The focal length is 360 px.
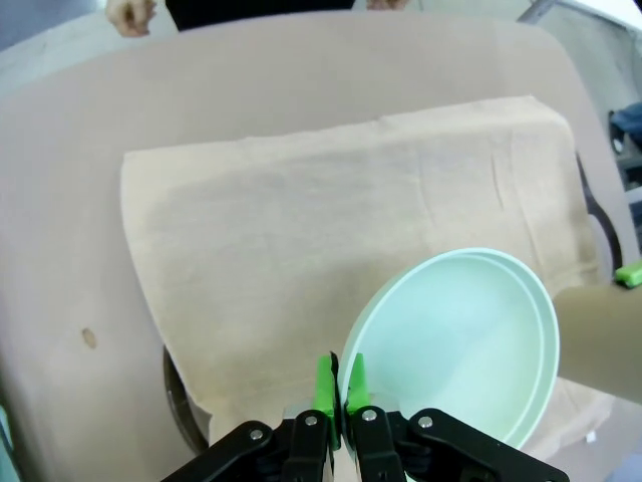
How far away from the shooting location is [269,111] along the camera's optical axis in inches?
10.70

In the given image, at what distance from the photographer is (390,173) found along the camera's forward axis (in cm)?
28.8

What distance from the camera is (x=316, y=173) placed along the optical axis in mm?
271

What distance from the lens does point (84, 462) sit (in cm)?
19.8

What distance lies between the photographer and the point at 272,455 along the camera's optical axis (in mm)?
94

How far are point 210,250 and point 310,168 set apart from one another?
0.096 metres

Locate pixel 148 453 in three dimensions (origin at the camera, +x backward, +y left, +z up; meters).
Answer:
(-0.214, 0.120, -0.147)

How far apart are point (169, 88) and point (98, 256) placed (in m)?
0.138

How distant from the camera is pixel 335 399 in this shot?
12.2cm

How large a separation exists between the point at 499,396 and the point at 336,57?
293 mm

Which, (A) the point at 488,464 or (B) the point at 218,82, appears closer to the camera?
(A) the point at 488,464

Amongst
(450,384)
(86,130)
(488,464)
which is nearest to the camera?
(488,464)

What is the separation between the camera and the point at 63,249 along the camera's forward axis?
215mm

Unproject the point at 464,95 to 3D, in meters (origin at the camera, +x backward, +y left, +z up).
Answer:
(-0.337, -0.157, 0.160)

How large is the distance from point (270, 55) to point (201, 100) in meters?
0.074

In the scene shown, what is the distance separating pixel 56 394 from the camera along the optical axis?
0.199 m

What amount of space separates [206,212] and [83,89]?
0.490 ft

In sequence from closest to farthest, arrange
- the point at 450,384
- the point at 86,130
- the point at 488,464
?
the point at 488,464 → the point at 450,384 → the point at 86,130

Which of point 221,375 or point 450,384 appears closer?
point 450,384

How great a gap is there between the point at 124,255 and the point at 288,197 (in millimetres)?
124

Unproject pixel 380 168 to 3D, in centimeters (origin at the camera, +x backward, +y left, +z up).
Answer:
(-28.6, -5.3, 6.5)

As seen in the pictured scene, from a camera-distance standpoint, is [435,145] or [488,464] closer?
[488,464]

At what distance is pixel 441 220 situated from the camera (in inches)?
11.42
